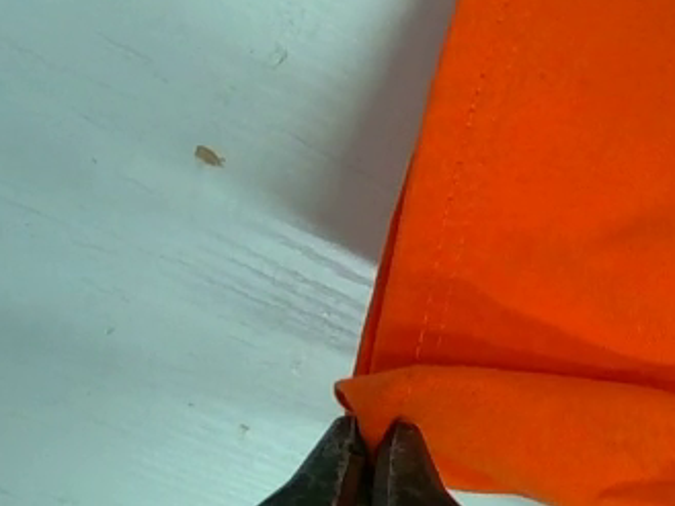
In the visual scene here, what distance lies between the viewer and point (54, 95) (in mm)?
196

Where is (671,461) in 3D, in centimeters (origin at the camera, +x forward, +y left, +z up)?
(22.5, -9.9, -6.1)

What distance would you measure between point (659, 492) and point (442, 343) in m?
0.085

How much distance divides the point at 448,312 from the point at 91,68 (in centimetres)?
10.4

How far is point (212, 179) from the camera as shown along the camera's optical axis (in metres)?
0.206

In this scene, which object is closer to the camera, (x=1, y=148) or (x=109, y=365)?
(x=1, y=148)

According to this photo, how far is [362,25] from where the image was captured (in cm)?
19.5

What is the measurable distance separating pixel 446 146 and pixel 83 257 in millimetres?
95

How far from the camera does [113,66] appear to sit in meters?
0.194

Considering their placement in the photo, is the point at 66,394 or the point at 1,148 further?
the point at 66,394

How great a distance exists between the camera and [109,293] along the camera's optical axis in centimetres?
21.5

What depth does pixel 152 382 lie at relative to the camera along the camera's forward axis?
22.5 cm

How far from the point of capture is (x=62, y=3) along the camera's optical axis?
0.189 meters

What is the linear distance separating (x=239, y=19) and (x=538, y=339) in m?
0.111

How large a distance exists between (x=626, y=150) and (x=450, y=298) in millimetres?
59

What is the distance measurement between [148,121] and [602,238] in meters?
0.118

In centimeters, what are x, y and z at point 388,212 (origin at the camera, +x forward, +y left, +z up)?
(21.2, -1.4, 1.0)

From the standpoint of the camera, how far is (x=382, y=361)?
20.9 cm

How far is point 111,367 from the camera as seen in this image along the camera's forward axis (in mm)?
222

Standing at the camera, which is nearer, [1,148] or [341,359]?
[1,148]

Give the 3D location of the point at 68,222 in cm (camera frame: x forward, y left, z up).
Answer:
(20.7, 6.6, 0.7)
